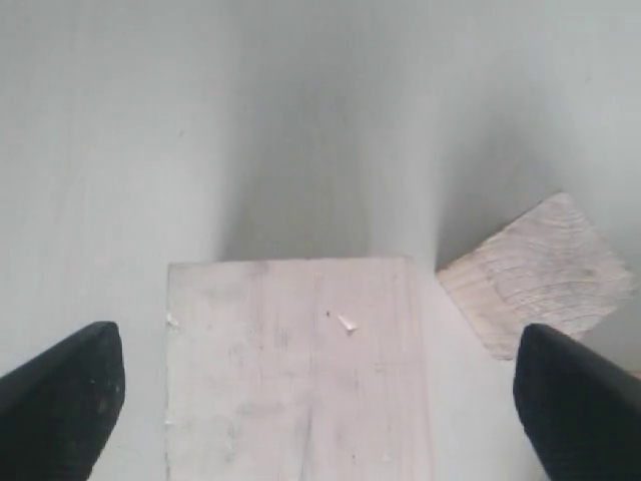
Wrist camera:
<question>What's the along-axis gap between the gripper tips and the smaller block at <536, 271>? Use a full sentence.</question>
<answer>The gripper's remaining advance to be level with the smaller block at <536, 271> is 2.8 in.</answer>
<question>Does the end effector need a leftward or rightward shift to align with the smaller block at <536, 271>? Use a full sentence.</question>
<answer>From the hand's current position, the smaller block at <536, 271> is to the right.</answer>
